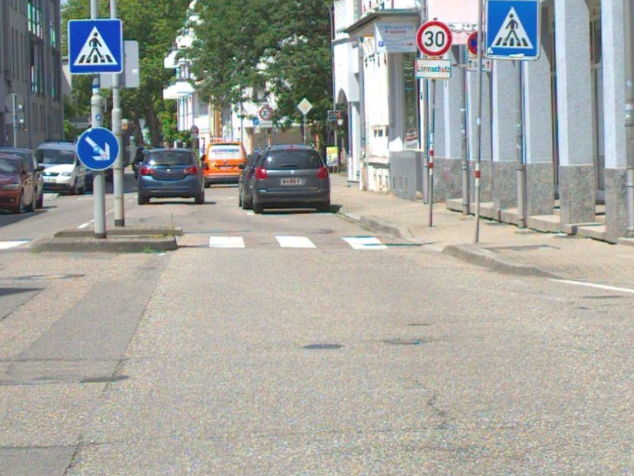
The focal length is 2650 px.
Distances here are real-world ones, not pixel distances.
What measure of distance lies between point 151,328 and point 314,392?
19.0 ft

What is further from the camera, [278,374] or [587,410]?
[278,374]

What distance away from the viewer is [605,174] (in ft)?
120

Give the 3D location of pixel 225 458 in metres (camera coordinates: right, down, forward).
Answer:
(-0.42, 1.01, 12.33)

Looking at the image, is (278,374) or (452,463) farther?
(278,374)

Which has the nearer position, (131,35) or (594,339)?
(594,339)

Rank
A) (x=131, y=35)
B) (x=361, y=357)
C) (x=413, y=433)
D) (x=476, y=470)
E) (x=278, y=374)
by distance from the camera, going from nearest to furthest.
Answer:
(x=476, y=470), (x=413, y=433), (x=278, y=374), (x=361, y=357), (x=131, y=35)

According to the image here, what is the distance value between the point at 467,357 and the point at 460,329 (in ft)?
7.78

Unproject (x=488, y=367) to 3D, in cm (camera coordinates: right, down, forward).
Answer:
(106, 79, 1643)

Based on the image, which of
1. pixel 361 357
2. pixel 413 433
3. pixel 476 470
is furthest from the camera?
pixel 361 357

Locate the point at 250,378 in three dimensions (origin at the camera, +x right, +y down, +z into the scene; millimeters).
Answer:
(-399, 843, 16013)

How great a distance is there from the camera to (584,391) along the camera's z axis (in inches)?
582

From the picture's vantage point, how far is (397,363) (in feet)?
54.8

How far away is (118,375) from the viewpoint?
54.6 ft

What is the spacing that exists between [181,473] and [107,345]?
7312 mm

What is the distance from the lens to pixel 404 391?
49.1ft

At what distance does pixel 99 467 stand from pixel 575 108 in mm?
28979

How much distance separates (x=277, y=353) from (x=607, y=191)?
19479 mm

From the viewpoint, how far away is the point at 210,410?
14285mm

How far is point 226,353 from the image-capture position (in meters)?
18.1

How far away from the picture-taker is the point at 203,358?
17628mm

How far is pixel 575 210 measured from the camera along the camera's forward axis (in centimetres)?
3989

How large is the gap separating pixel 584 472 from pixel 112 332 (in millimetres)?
8983
